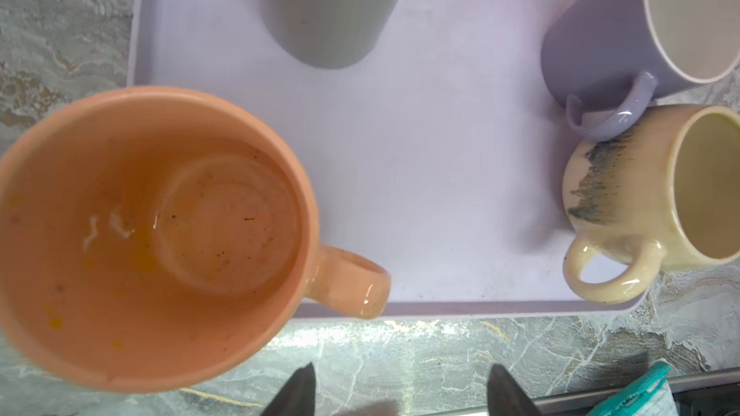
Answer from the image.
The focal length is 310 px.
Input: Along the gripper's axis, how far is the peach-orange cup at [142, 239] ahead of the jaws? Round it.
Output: ~7 cm.
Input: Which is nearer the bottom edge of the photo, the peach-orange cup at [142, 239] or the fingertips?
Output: The fingertips.
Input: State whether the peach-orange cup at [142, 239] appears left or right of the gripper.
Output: Left.
